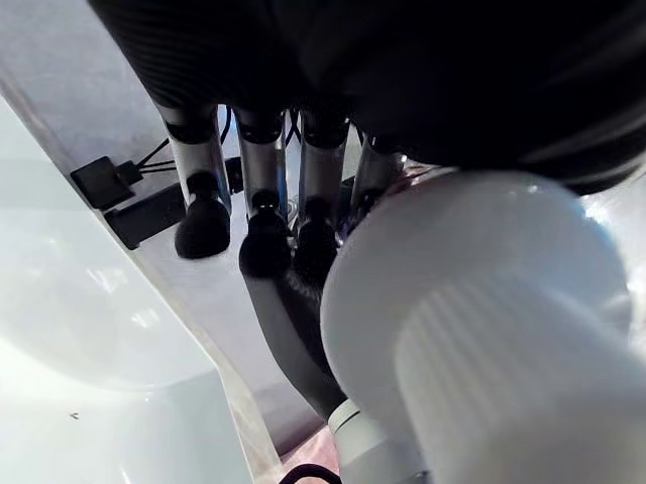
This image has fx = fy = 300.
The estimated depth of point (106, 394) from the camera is 32.0 cm.
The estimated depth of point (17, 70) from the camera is 30.5 cm.
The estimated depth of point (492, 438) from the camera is 5.7 cm.
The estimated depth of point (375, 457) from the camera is 10.6 cm.
